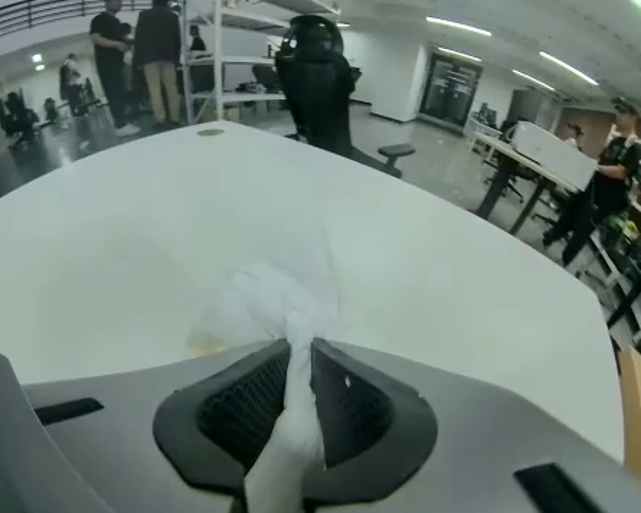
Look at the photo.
Seen from the camera, of the surface at 163,87 and the surface at 281,61 the further one is the surface at 163,87.
Given the surface at 169,144 and the surface at 422,162, the farther one from the lens is the surface at 422,162.
When the surface at 346,88 and the surface at 180,232 are compared by distance to the camera, the closer is the surface at 180,232.
The depth of the surface at 301,126 is 86.5 centimetres.
The straight-line distance between the surface at 281,61 and the surface at 163,87 is 203.2 centimetres.
